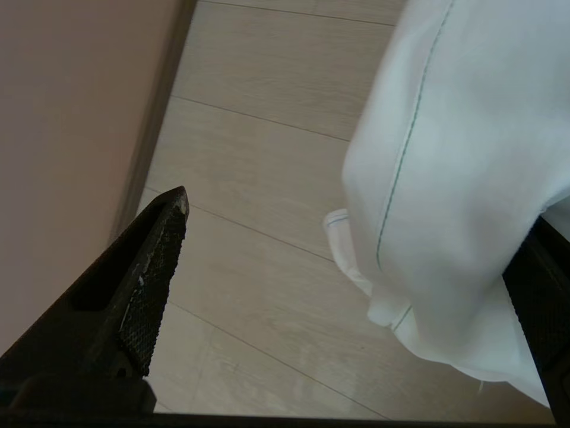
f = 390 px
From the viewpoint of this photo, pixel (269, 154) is 681 millimetres away.
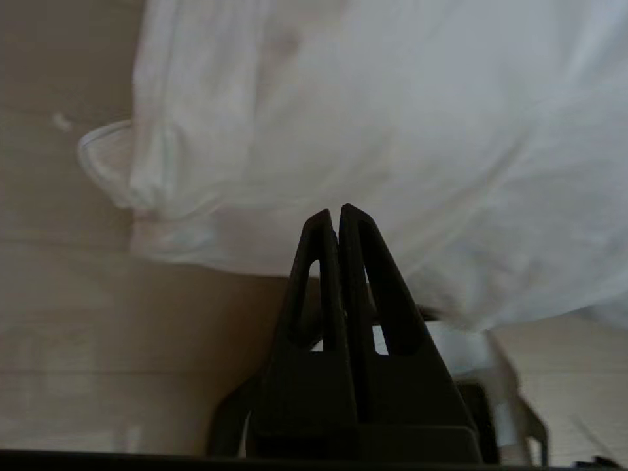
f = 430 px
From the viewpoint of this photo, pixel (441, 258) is 390 millimetres away.
